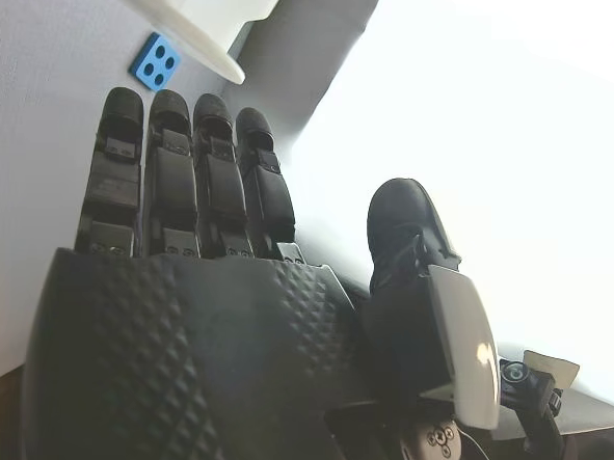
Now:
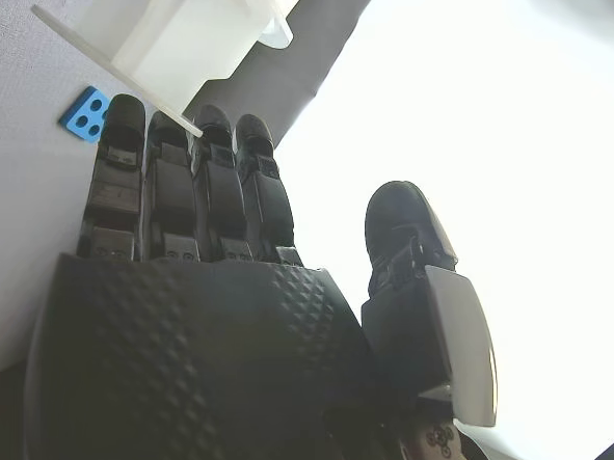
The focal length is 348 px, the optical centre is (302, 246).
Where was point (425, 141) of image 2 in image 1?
[483, 67]
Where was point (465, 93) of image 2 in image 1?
[526, 10]
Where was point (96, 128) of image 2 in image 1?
[160, 77]
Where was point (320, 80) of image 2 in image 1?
[368, 14]
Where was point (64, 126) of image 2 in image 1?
[134, 74]
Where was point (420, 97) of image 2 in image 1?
[475, 20]
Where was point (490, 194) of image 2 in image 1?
[557, 118]
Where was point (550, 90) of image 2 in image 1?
out of view
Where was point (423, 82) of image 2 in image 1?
[478, 3]
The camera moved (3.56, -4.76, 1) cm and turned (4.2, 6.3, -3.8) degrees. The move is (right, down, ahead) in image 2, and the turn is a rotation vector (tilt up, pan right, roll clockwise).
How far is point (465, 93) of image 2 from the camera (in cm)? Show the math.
Same point in image 1: (526, 10)
Lens distortion: too large to triangulate
Depth ≈ 55.0 cm
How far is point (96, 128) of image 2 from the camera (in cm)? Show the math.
Same point in image 1: (160, 77)
Lens distortion: small
Corrected for the turn = (160, 77) rotated by (-4.2, -6.3, 3.8) degrees = (130, 90)
Parallax in y = 90 - 128 = -38 px
Pixels from centre = 90 - 246 = -156 px
Depth = (focal length * move down - pixels from centre * move ahead) / parallax = (348 * (-4.76) - (-156) * 1) / (-38) = (-1656.48 - (-156)) / (-38) = -1500.48 / (-38) = 39.5 cm
